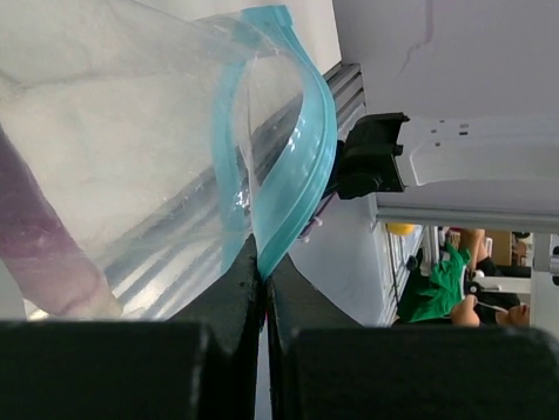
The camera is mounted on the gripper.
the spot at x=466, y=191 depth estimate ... 32.8 inches.
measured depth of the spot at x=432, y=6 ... 27.5 inches.
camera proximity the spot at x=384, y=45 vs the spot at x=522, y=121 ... The spot at x=522, y=121.
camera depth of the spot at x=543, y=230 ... 31.3 inches.
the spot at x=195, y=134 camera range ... 16.4 inches.
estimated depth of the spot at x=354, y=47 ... 30.9 inches.
